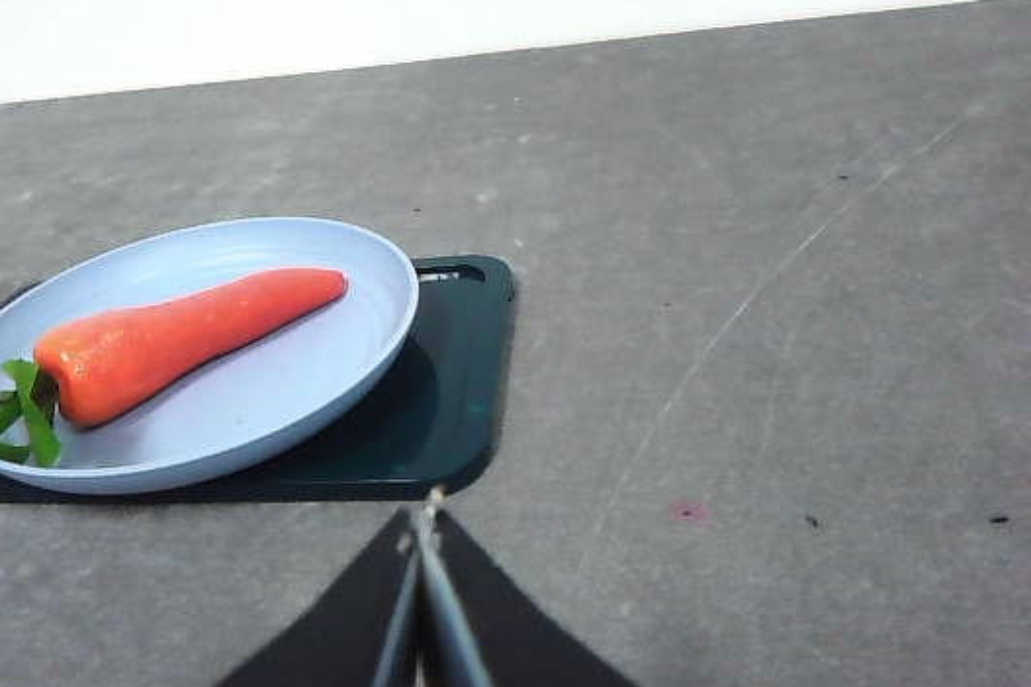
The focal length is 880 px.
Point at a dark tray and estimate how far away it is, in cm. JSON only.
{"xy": [419, 433], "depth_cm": 33.0}
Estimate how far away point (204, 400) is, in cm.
36.3
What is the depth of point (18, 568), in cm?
31.1
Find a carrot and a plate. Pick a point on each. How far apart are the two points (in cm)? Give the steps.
Carrot: pixel (112, 359), depth ~ 34.2 cm
Plate: pixel (268, 394), depth ~ 36.0 cm
Gap in the image plane ~ 5.9 cm
Depth gap = 36.0 - 34.2 = 1.8 cm
Total distance = sqrt(gap in the image plane**2 + depth gap**2) = sqrt(5.9**2 + 1.8**2) = 6.2 cm
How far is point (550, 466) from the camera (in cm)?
31.1
